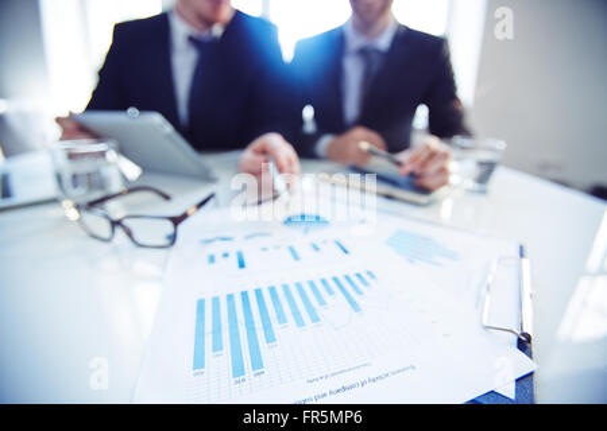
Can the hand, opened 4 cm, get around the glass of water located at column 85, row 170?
no
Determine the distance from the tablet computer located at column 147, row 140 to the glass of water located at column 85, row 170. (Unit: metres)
Estimated: 0.086 m.
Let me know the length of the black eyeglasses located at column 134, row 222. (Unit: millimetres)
Approximately 141 mm.
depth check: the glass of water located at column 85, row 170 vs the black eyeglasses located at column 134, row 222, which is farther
The glass of water is deeper.
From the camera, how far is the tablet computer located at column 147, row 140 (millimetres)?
It's roughly 503 mm from the lens.
